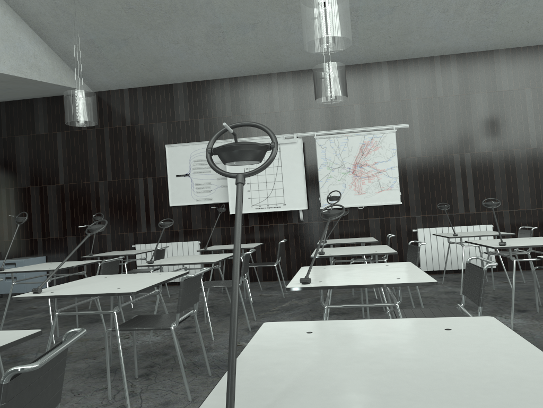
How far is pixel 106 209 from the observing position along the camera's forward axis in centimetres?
770

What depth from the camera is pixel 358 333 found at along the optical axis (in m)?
1.31

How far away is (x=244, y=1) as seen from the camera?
19.6ft

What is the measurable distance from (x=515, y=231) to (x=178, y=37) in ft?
18.2

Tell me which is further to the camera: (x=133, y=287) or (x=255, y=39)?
(x=255, y=39)

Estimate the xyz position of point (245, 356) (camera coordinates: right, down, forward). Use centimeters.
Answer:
(-6, 38, 116)

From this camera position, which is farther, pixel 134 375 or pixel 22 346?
pixel 22 346

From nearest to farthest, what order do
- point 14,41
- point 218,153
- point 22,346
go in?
point 218,153, point 22,346, point 14,41

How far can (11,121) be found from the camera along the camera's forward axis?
315 inches

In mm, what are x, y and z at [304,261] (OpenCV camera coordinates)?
(502, 886, 7238)

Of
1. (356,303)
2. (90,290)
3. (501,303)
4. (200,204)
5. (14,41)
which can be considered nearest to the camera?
(90,290)

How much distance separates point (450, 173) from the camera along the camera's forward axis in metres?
6.95

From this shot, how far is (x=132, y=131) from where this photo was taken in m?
7.69

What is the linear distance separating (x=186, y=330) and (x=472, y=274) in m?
2.74

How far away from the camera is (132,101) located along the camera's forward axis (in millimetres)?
7725

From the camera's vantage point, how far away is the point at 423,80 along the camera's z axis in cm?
709

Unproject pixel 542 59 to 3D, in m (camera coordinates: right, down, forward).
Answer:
(3.95, -2.10, 6.86)

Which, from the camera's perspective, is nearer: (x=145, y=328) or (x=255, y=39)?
(x=145, y=328)

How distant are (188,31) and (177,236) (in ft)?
10.2

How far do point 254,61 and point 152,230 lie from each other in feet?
10.2

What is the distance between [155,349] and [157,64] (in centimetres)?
479

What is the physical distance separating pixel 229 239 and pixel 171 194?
1.17 meters

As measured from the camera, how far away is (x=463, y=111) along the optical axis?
697cm
